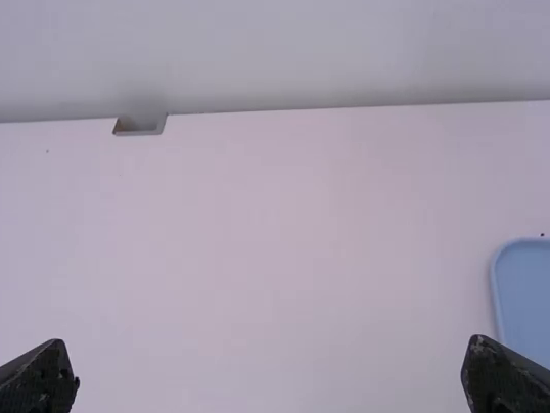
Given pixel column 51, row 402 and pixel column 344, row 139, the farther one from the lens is pixel column 344, row 139.
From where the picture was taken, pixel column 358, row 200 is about 15 inches away.
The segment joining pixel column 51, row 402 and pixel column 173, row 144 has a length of 16 inches.
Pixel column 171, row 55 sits 17 inches from the camera.
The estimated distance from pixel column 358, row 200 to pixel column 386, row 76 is 6 inches.
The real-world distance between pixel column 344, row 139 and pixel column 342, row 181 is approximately 2 inches.
